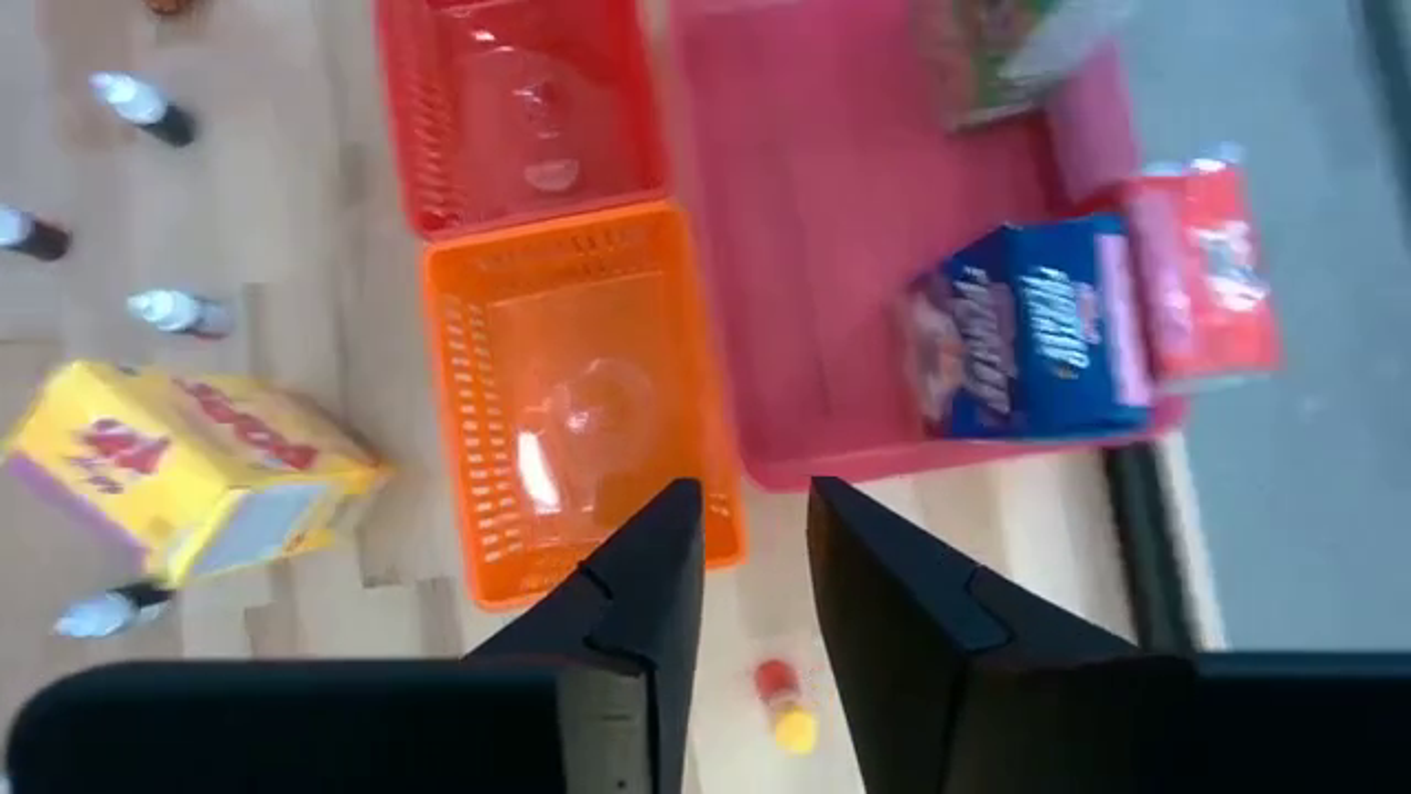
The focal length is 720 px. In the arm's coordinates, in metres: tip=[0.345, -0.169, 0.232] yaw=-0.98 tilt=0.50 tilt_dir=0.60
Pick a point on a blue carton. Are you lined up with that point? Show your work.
Blue carton: at (1026, 356)
Spot straight below the gripper: (733, 504)
Offset right in the picture ≈ 0.090 m
Offset up in the picture ≈ 0.047 m
Picture right, in the arm's axes = (cos(yaw), sin(yaw)) = (cos(-0.98), sin(-0.98)) = (0.557, -0.830)
Picture up, in the arm's axes = (-sin(yaw), cos(yaw)) = (0.830, 0.557)
Move = offset right · picture right + offset up · picture up = 0.090 · (0.557, -0.830) + 0.047 · (0.830, 0.557) = (0.089, -0.049) m
Goal = tip + move = (0.345, -0.169) + (0.089, -0.049) = (0.434, -0.218) m
Distance to move = √(0.089² + (-0.049)²) = 0.102 m
Lined up (within 0.02 m)? 0.102 ≥ 0.02, so no
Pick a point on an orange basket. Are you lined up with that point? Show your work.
Orange basket: at (565, 307)
Spot straight below the gripper: (733, 504)
Offset right in the picture ≈ -0.080 m
Offset up in the picture ≈ 0.095 m
Picture right, in the arm's axes = (cos(yaw), sin(yaw)) = (cos(-0.98), sin(-0.98)) = (0.557, -0.830)
Picture up, in the arm's axes = (-sin(yaw), cos(yaw)) = (0.830, 0.557)
Move = offset right · picture right + offset up · picture up = -0.080 · (0.557, -0.830) + 0.095 · (0.830, 0.557) = (0.034, 0.119) m
Goal = tip + move = (0.345, -0.169) + (0.034, 0.119) = (0.379, -0.050) m
Distance to move = √(0.034² + 0.119²) = 0.124 m
Lined up (within 0.02 m)? 0.124 ≥ 0.02, so no
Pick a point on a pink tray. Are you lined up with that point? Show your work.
Pink tray: at (834, 188)
Spot straight below the gripper: (733, 504)
Offset right in the picture ≈ 0.053 m
Offset up in the picture ≈ 0.156 m
Picture right, in the arm's axes = (cos(yaw), sin(yaw)) = (cos(-0.98), sin(-0.98)) = (0.557, -0.830)
Picture up, in the arm's axes = (-sin(yaw), cos(yaw)) = (0.830, 0.557)
Move = offset right · picture right + offset up · picture up = 0.053 · (0.557, -0.830) + 0.156 · (0.830, 0.557) = (0.159, 0.043) m
Goal = tip + move = (0.345, -0.169) + (0.159, 0.043) = (0.504, -0.126) m
Distance to move = √(0.159² + 0.043²) = 0.165 m
Lined up (within 0.02 m)? 0.165 ≥ 0.02, so no
